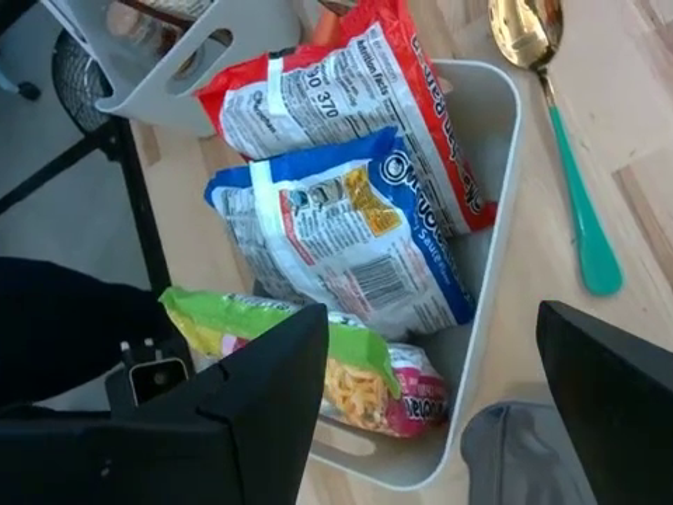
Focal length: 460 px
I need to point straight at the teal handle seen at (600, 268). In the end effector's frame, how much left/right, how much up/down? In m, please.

You'd move 0.100 m to the right and 0.043 m down.

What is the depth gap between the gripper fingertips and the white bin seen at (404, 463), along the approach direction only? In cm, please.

6.6 cm ahead.

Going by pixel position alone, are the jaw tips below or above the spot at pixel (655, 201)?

In the picture, the jaw tips are below the spot at pixel (655, 201).

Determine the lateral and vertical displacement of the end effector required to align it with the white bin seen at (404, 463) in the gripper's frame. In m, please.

In the gripper's own frame, pointing the fingers straight at the white bin seen at (404, 463) calls for a shift of 0.009 m to the left and 0.110 m down.

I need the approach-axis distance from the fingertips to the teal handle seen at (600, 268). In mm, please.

Something like 137 mm.

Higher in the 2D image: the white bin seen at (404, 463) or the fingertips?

The fingertips are higher in the 2D image.

